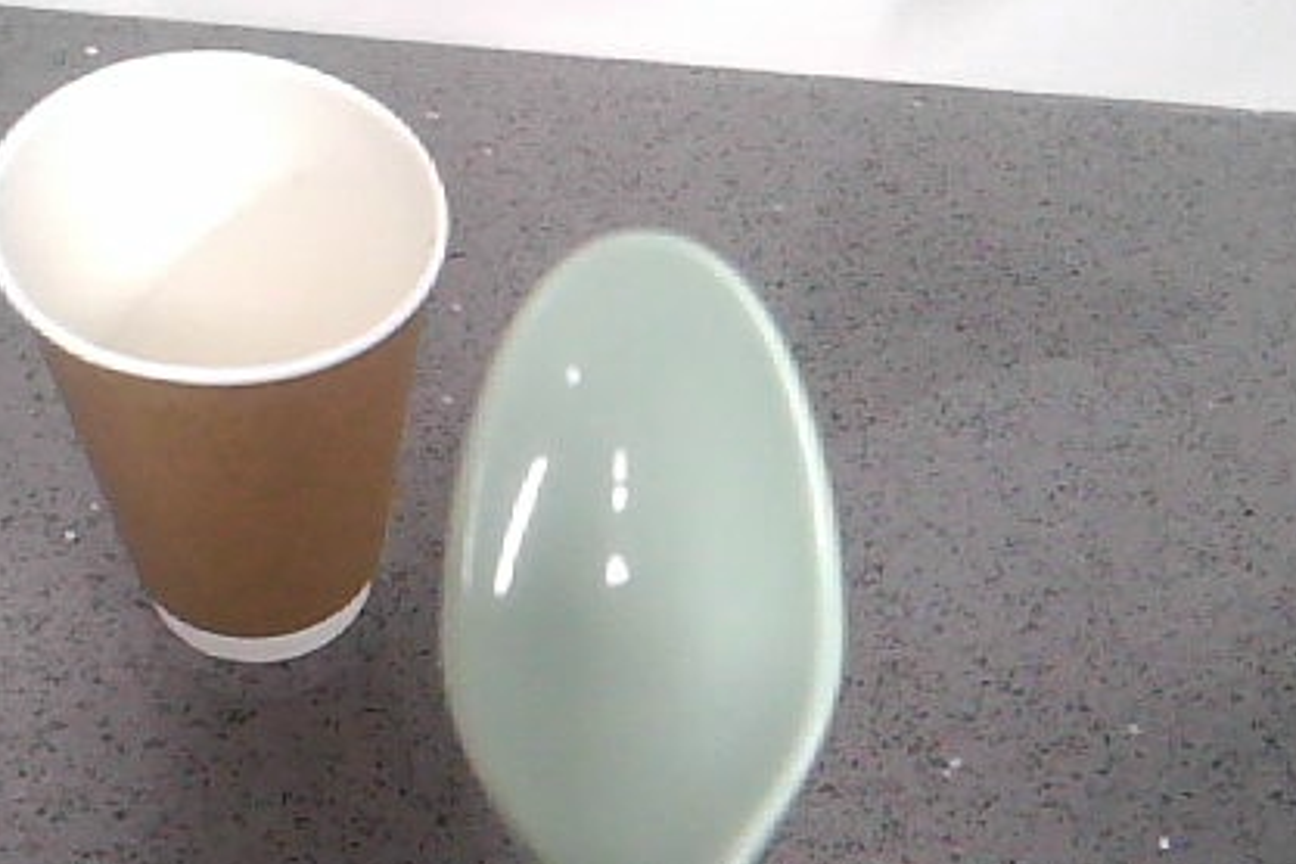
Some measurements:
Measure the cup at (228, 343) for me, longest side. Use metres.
0.126 m
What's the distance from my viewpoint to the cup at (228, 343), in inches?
14.4 in
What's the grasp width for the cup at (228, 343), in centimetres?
8.3 cm
